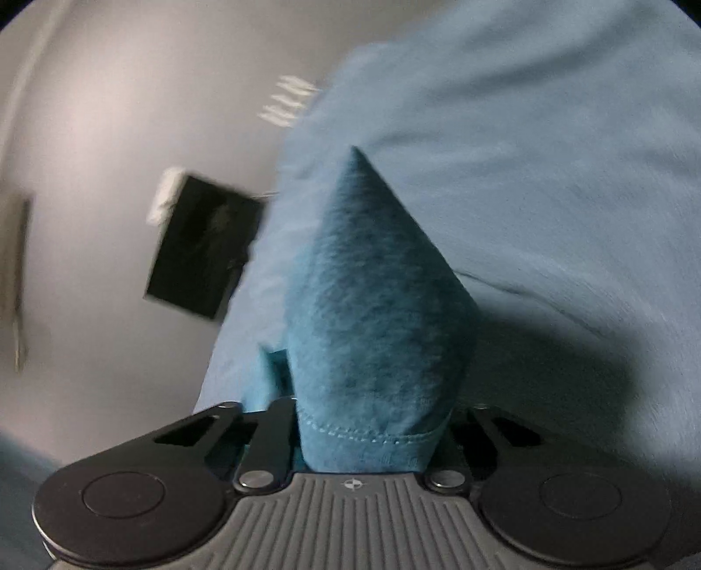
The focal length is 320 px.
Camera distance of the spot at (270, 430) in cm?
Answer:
Around 7.4 centimeters.
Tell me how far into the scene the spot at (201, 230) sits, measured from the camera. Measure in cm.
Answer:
Around 154.5 centimeters.
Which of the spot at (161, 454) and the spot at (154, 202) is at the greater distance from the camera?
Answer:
The spot at (154, 202).
